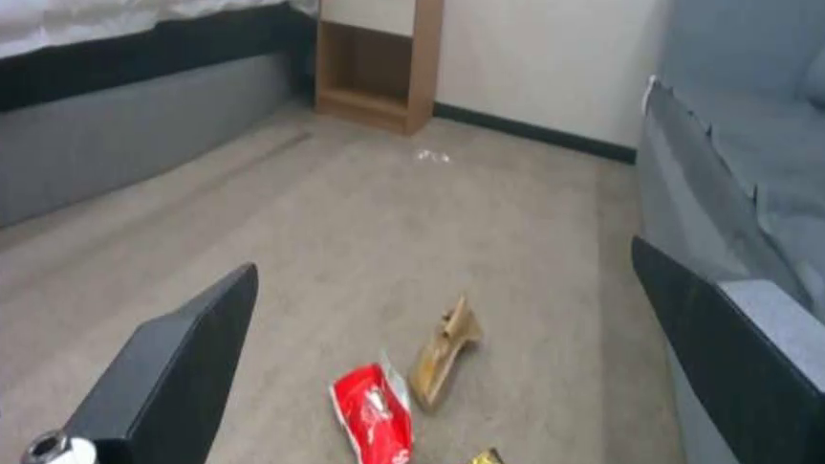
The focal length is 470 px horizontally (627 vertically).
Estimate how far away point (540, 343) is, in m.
0.864
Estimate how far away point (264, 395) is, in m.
0.686
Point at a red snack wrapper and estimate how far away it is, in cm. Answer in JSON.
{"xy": [369, 396], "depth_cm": 63.9}
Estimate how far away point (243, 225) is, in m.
1.077
